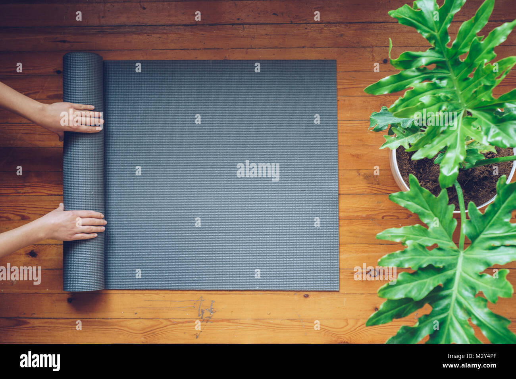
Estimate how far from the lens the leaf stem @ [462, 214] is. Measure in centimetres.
76.2 cm
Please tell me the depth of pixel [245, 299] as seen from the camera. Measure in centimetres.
103.7 cm
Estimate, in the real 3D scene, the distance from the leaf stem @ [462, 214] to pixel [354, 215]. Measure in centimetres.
31.8 cm
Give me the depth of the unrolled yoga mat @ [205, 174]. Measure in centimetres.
104.2 cm
